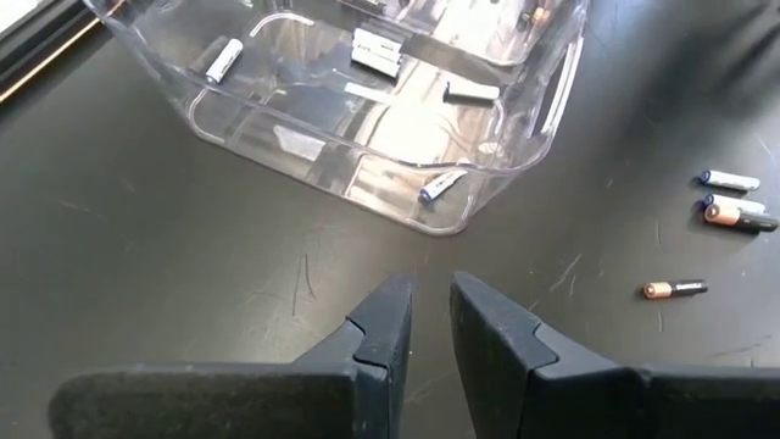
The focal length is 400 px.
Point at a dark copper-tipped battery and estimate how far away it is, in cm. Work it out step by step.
Pixel: (659, 290)
Opposite edges: (643, 291), (707, 287)
Span in pixels = √((707 - 643)² + (291 - 287)²) = 64 px
Real span ≈ 4.6 cm
Distance = focal length × real span / span in pixels = 400 × 4.6 / 64 = 28.7 cm
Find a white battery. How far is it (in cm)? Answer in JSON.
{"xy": [748, 206], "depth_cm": 29.3}
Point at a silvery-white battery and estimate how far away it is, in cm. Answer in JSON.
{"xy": [232, 50], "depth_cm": 30.6}
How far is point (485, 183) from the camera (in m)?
0.290
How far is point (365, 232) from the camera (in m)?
0.269
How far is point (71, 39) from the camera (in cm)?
30.4
